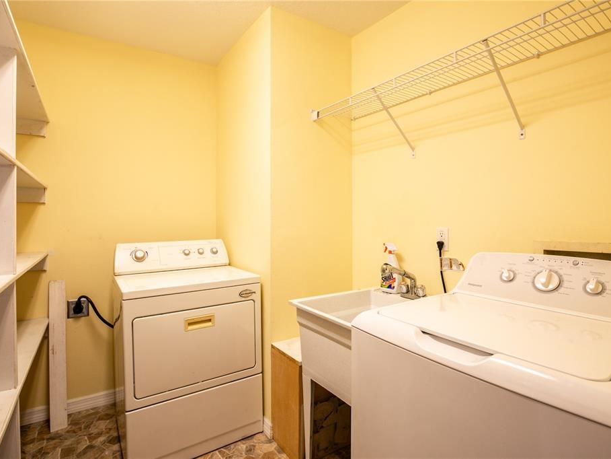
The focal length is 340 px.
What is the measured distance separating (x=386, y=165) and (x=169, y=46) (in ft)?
5.76

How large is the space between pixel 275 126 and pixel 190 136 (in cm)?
101

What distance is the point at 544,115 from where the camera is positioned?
130 centimetres

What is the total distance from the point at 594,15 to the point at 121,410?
2565 mm

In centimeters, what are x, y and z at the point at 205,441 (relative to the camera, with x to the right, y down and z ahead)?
(-53, 112, 183)

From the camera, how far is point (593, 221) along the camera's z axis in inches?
46.4

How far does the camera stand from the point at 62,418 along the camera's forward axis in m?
2.12

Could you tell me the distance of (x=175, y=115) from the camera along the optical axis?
2.62 metres

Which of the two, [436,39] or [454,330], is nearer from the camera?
[454,330]

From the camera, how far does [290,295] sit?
2.03 m

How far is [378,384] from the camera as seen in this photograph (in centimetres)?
97

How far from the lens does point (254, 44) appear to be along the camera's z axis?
2130 millimetres

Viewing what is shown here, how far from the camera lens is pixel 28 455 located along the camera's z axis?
1.86m

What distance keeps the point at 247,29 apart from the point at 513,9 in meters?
1.53

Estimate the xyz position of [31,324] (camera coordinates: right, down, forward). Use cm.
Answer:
(-162, 56, 209)

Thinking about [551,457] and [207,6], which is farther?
[207,6]

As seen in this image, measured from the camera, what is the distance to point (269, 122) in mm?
1962

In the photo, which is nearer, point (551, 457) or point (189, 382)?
point (551, 457)

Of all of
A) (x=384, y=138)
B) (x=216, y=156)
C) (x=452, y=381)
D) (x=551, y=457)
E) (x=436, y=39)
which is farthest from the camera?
(x=216, y=156)

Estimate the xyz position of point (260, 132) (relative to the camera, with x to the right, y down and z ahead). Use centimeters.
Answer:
(-27, -58, 206)

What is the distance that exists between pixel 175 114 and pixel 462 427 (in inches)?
104

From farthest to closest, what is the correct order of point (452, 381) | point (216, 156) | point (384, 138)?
point (216, 156)
point (384, 138)
point (452, 381)

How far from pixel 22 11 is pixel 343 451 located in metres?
3.04
